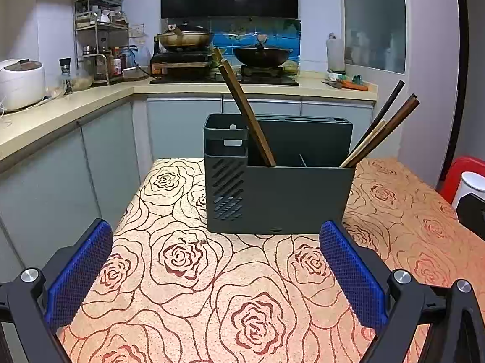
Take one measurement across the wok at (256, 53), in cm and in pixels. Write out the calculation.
Real size ≈ 28.2 cm
Edges: (233, 48), (285, 61)
Apparent size = sqrt((285 - 233)^2 + (61 - 48)^2) = 54 px
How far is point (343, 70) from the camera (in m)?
1.451
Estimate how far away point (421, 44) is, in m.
0.707
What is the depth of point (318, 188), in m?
0.332
